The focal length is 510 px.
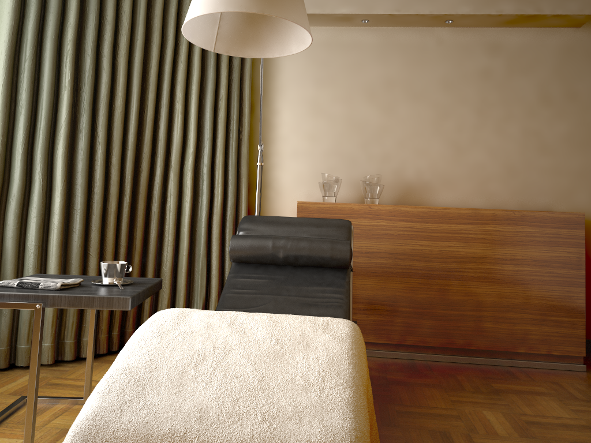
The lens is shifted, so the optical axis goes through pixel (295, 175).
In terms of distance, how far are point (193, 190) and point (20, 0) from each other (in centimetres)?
135

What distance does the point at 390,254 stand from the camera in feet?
9.94

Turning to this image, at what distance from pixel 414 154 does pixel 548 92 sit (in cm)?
99

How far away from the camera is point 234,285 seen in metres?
2.28

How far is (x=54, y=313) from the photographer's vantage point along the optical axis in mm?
2552

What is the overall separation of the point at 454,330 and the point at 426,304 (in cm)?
21

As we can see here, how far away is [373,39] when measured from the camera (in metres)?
3.60

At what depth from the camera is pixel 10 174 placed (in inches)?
99.6

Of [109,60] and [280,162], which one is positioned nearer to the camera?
[109,60]

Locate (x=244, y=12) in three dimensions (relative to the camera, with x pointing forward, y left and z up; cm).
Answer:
(196, 19, 63)

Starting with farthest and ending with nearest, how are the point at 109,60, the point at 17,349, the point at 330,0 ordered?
the point at 330,0
the point at 109,60
the point at 17,349

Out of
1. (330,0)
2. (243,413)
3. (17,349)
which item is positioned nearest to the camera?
(243,413)

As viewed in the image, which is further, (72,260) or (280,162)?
(280,162)

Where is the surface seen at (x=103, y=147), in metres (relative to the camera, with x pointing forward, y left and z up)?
(2.77, 1.05, 0.15)

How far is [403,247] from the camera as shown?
9.93 ft

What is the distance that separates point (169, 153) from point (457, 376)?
2.06m

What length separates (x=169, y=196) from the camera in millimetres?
3093

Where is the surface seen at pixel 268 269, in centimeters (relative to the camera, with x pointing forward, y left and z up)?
(238, 13, -44)

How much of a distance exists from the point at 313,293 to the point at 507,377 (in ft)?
4.19

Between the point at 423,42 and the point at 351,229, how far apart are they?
1709 millimetres

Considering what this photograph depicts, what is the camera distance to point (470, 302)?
117 inches

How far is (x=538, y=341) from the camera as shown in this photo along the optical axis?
2907 millimetres
